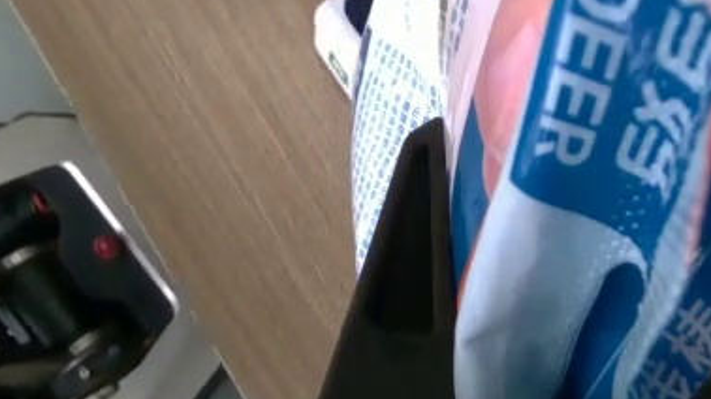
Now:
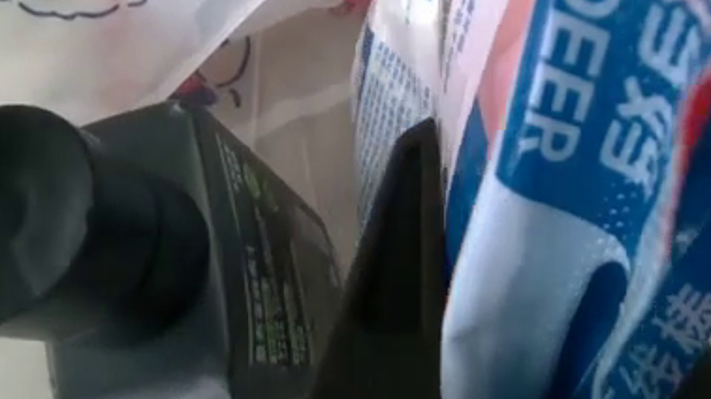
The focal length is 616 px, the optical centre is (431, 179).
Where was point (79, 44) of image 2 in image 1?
out of view
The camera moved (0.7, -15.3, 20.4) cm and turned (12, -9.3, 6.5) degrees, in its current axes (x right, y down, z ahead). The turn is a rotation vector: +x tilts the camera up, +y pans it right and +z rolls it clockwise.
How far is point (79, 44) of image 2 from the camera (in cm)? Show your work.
Same point in image 1: out of view, so can't triangulate
Estimated depth ≈ 18.4 cm
